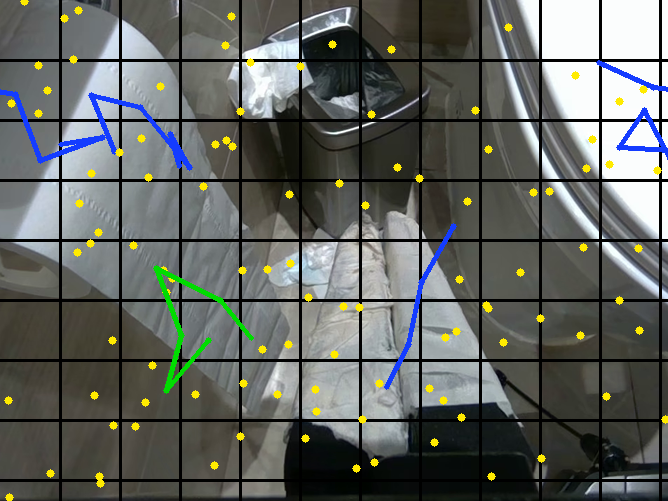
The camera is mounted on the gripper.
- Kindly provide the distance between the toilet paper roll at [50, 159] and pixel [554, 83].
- about 37.8 cm
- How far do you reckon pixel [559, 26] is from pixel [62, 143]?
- about 41.7 cm
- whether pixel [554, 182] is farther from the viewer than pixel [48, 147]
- yes
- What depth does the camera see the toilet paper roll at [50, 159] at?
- about 14.9 cm
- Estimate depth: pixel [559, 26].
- about 40.3 cm
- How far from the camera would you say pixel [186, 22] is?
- about 40.9 cm
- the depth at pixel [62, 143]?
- about 15.2 cm
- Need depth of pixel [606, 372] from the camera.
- about 64.8 cm
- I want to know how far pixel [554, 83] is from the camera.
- about 38.1 cm
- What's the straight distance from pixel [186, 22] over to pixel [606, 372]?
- about 69.2 cm
